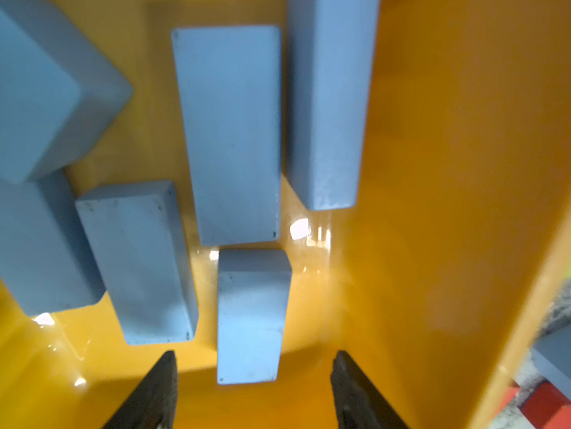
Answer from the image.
From where this photo was taken, how far away is the blue block at pixel (228, 60)?
A: 10.3 cm B: 6.6 cm

B: 6.6 cm

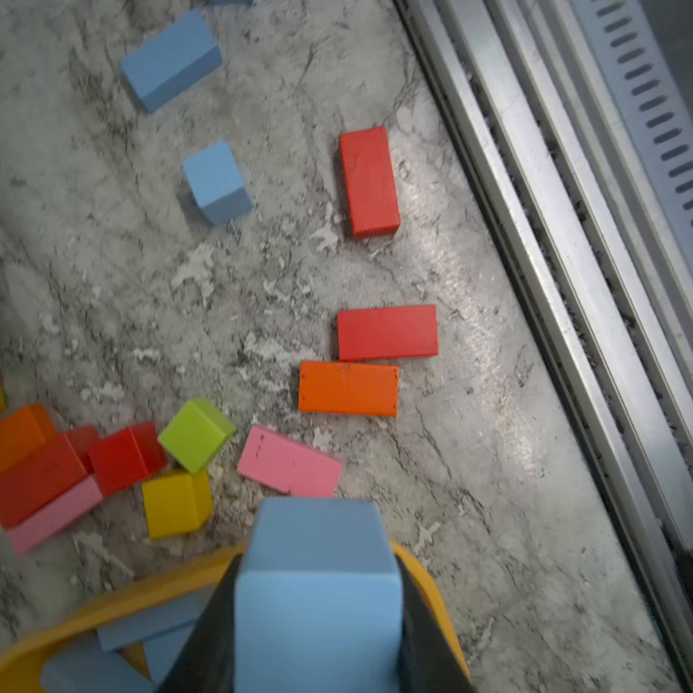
From where this photo was taken, how far away is the blue block at pixel (178, 56)?
A: 14.7 cm B: 5.4 cm C: 8.9 cm D: 24.3 cm

D: 24.3 cm

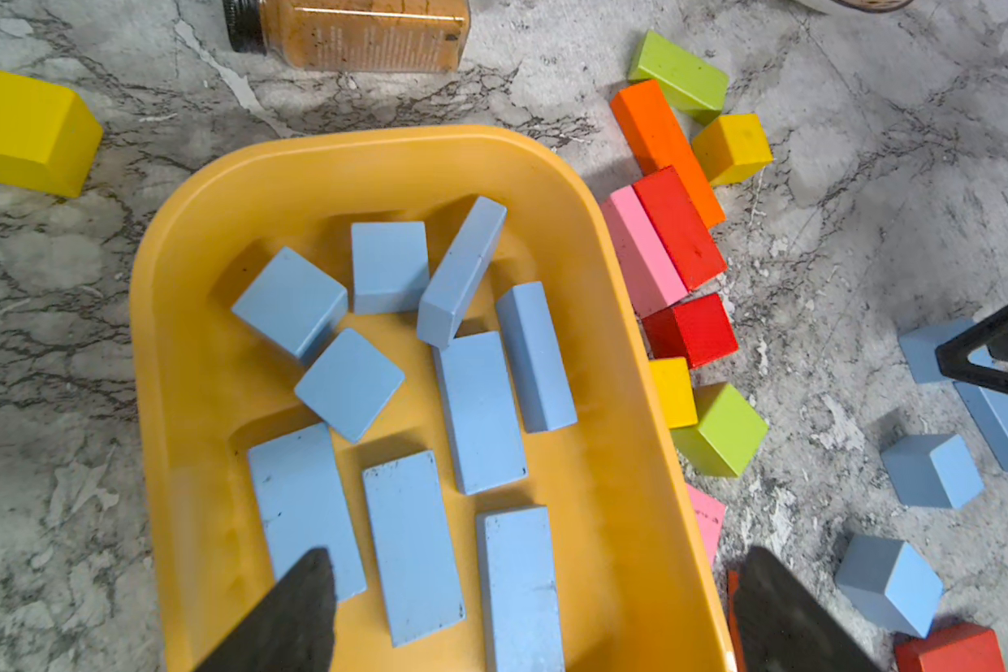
From where this photo was taken, how far away is the blue block at pixel (302, 504)?
A: 6.2 cm B: 19.9 cm C: 9.1 cm D: 13.5 cm

B: 19.9 cm

